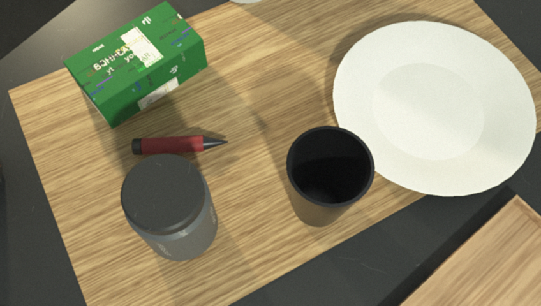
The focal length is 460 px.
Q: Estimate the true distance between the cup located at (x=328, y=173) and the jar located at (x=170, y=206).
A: It comes to 166 millimeters.
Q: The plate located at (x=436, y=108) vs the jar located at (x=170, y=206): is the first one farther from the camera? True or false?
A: true
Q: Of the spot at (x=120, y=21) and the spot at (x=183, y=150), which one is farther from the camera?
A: The spot at (x=120, y=21) sits farther back.
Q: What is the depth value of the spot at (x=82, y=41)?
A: Looks like 533 millimeters.
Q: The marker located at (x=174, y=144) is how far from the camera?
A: Roughly 461 millimeters from the viewpoint.
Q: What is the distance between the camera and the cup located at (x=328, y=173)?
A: 445 millimeters from the camera.
